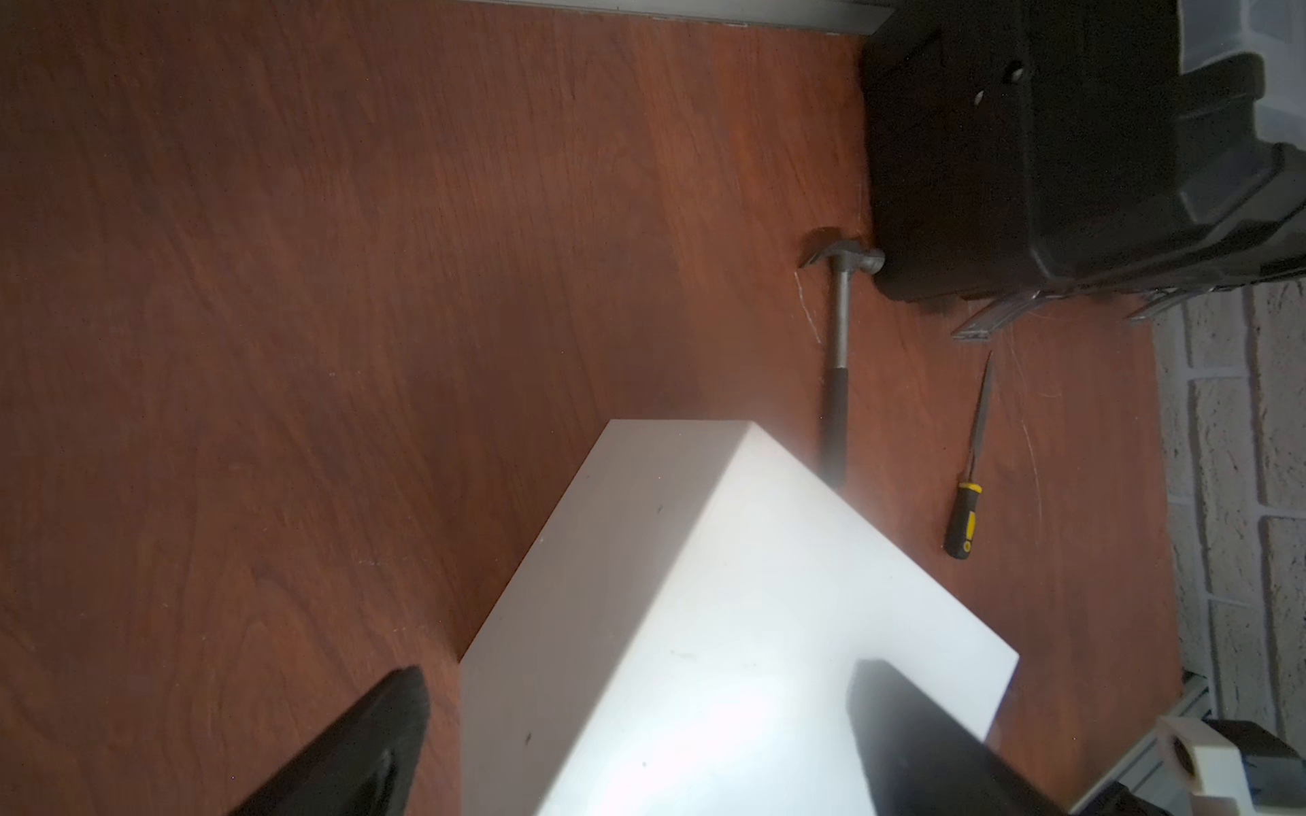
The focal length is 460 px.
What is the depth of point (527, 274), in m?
0.263
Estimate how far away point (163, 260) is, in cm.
20.4
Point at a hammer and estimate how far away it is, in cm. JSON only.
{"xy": [845, 253], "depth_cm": 33.5}
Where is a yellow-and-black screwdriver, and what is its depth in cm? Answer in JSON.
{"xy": [959, 539], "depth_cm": 38.9}
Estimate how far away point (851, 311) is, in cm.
35.5
